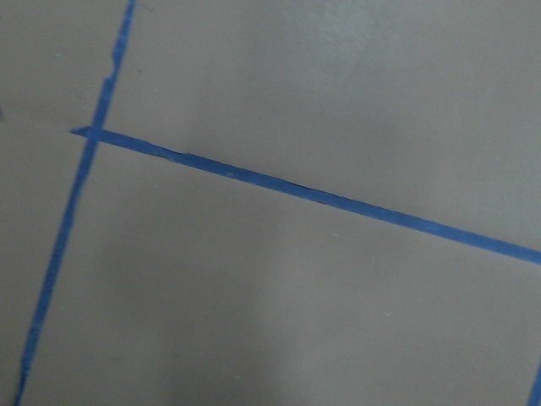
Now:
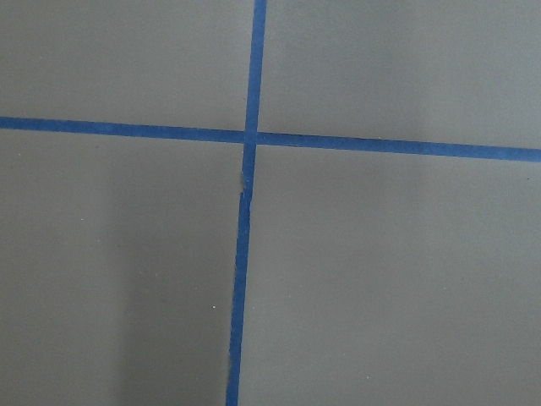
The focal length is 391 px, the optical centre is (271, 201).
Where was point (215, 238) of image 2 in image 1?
[515, 358]
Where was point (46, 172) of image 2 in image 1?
[358, 257]
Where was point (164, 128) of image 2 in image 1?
[487, 238]
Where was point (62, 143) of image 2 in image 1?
[381, 231]
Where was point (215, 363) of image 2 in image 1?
out of view
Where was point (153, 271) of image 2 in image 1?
[446, 378]
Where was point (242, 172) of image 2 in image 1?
out of view
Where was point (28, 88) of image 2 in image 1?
[356, 167]
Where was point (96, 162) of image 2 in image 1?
[411, 258]
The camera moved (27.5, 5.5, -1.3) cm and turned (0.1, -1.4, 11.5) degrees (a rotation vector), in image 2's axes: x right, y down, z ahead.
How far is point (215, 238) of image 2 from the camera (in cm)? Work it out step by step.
Same point in image 1: (515, 358)
Lens distortion: small
Corrected for the turn = (515, 358) rotated by (-0.1, 1.4, -11.5) degrees = (556, 308)
Disparity in x = 556 - 215 = 341 px
Pixels from centre = 556 - 271 = 285 px
Depth = (focal length * move right - pixels from centre * move ahead) / disparity = (391 * 27.5 - 285 * (-1.3)) / 341 = (10752.5 - (-370.5)) / 341 = 11123 / 341 = 32.6 cm
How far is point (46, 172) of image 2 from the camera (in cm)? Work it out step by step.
Same point in image 1: (358, 257)
Lens distortion: small
Corrected for the turn = (358, 257) rotated by (-0.1, 1.4, -11.5) degrees = (378, 238)
Disparity in x = 378 - 46 = 332 px
Pixels from centre = 378 - 271 = 107 px
Depth = (focal length * move right - pixels from centre * move ahead) / disparity = (391 * 27.5 - 107 * (-1.3)) / 332 = (10752.5 - (-139.1)) / 332 = 10891.6 / 332 = 32.8 cm
